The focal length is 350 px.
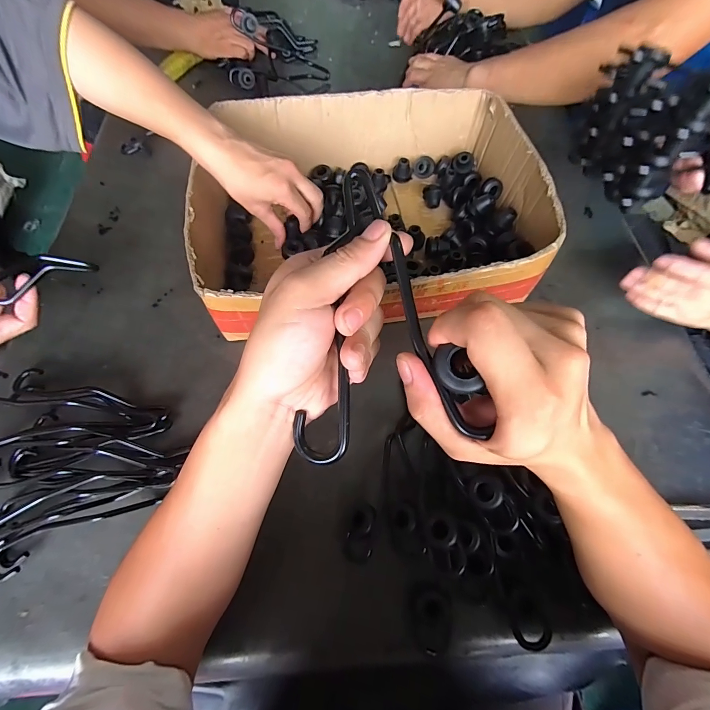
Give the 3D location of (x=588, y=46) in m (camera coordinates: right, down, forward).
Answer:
(0.298, -0.394, 0.449)

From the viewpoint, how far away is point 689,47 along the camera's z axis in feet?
1.347

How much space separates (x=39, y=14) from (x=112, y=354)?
1.184 feet

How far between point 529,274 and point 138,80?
498mm

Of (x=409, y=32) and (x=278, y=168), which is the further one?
(x=409, y=32)

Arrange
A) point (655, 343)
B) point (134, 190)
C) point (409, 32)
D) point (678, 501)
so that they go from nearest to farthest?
point (678, 501) < point (655, 343) < point (134, 190) < point (409, 32)

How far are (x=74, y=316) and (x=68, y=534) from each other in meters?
0.272

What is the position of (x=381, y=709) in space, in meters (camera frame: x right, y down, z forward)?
(0.029, 0.382, 0.378)

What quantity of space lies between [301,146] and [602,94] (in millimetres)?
387

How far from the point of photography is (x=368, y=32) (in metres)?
0.830

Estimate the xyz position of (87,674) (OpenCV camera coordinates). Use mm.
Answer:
(-173, 206, 226)

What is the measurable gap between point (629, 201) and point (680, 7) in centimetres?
24.0

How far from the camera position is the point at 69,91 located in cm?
39.8

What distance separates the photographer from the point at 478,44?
2.100ft

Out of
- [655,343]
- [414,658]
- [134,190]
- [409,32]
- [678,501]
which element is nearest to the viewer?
[414,658]

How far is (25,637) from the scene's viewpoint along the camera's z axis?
330mm

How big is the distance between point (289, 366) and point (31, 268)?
33.9 cm

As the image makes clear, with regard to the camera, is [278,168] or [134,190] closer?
[278,168]

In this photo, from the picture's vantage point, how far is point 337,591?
0.360 m

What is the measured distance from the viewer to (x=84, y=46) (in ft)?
1.228

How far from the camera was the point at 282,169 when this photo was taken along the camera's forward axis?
43.0 centimetres

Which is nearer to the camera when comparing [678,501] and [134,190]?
[678,501]

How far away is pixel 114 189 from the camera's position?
591mm
